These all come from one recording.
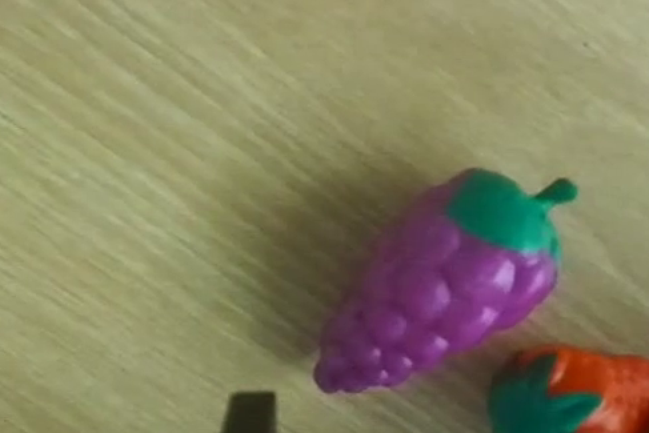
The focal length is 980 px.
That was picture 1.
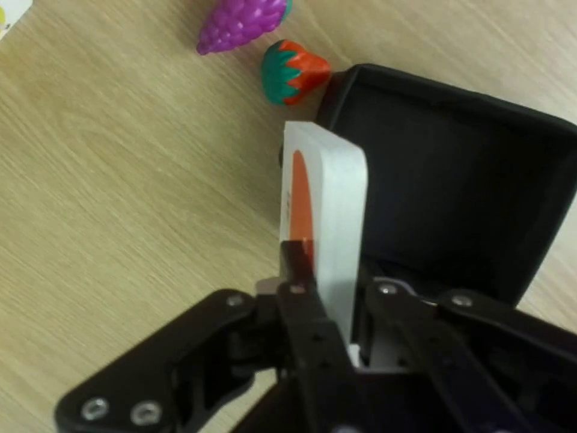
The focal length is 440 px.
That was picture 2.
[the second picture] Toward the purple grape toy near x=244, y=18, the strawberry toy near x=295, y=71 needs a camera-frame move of 3.5 cm left, 3.4 cm up and 0.3 cm back.
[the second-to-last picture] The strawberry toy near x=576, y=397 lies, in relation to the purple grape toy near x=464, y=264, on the right side of it in the image.
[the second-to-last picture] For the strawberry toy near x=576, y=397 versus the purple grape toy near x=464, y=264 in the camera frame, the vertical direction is down.
